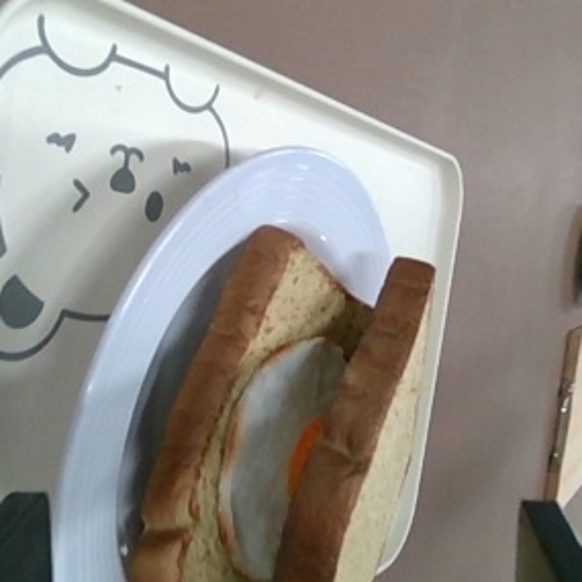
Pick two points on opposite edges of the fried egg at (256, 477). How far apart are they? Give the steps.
Physical size ~ 8.1 cm
Edge pixels: (230, 555), (305, 341)
Size in the image = sqrt((305 - 230)**2 + (555 - 341)**2) = 227 px
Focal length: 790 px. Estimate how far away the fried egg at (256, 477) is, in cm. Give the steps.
Depth = focal length * physical size / size in the image = 790 * 8.1 / 227 = 28.2 cm
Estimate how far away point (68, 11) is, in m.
0.24
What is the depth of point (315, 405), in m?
0.31
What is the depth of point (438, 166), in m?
0.51
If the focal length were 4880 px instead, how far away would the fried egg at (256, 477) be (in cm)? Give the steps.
Depth = focal length * physical size / size in the image = 4880 * 8.1 / 227 = 174.1 cm
